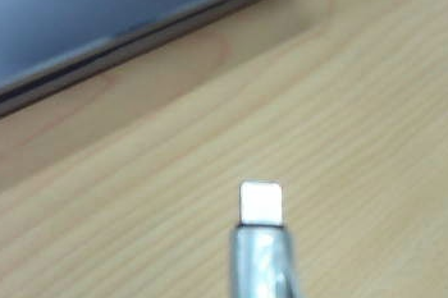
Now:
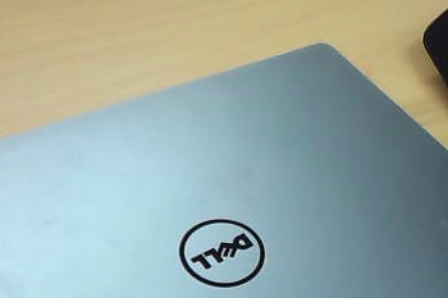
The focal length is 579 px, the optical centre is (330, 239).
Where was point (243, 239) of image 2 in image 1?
out of view
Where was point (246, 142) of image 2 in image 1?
out of view
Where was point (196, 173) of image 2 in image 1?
out of view
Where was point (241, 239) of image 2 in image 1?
out of view
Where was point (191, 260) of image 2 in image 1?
out of view
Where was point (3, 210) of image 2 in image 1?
out of view
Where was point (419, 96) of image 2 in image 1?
out of view
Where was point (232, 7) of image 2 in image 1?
out of view
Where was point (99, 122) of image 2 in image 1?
out of view
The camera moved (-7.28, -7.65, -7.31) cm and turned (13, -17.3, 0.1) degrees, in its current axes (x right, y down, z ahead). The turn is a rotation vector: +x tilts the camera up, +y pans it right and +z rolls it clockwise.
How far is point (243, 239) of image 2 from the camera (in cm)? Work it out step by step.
Match in image 1: out of view, so can't triangulate
Depth by eye ≈ 28.5 cm
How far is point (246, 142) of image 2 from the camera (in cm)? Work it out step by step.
Match in image 1: out of view, so can't triangulate
Depth by eye ≈ 32.7 cm
